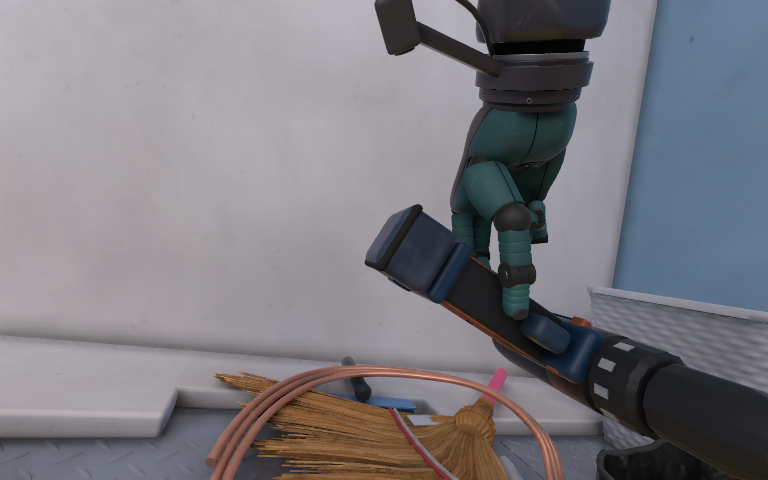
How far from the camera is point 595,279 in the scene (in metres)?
0.928

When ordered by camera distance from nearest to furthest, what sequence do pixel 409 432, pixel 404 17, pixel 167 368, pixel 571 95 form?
pixel 404 17 → pixel 571 95 → pixel 409 432 → pixel 167 368

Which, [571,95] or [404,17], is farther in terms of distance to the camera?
[571,95]

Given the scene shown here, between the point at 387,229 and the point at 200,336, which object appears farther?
the point at 200,336

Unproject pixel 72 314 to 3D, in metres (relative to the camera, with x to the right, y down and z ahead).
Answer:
(-0.488, 0.117, 0.522)

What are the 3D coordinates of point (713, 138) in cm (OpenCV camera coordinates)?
(79.2, -24.4, 80.1)

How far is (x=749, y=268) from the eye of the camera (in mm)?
696

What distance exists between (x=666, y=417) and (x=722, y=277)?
83.6 centimetres

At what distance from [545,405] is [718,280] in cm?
49.0

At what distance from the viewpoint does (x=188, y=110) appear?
0.573 metres

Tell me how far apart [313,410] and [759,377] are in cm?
57.7

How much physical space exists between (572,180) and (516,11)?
0.846 m

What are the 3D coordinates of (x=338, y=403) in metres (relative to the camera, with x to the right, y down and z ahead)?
(-0.062, 0.222, 0.453)

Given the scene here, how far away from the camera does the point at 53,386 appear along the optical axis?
38.6 centimetres

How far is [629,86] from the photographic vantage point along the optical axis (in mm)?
965

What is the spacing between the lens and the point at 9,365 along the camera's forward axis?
411 mm

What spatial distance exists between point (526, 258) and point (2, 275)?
2.340ft

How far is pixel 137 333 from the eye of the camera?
55.2 cm

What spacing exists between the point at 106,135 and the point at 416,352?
69.3 centimetres

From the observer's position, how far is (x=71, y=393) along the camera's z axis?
0.379 meters

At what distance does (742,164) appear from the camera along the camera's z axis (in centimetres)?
74.1

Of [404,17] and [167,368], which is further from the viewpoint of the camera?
[167,368]

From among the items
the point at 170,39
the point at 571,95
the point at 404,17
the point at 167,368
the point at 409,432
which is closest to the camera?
the point at 404,17
